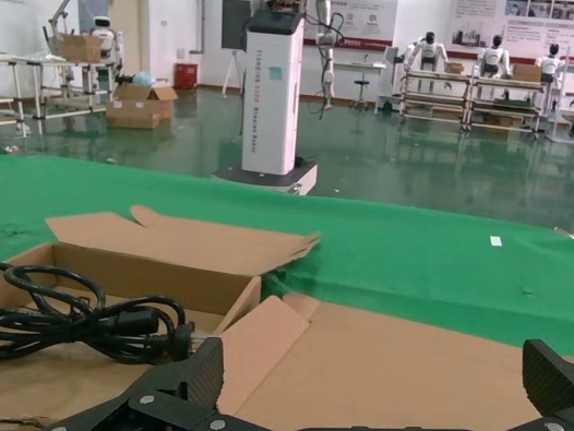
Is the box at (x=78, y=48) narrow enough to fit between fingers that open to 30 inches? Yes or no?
yes
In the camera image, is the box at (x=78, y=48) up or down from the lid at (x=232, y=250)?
up
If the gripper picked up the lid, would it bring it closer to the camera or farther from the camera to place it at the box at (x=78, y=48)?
farther
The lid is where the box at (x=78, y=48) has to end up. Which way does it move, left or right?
right
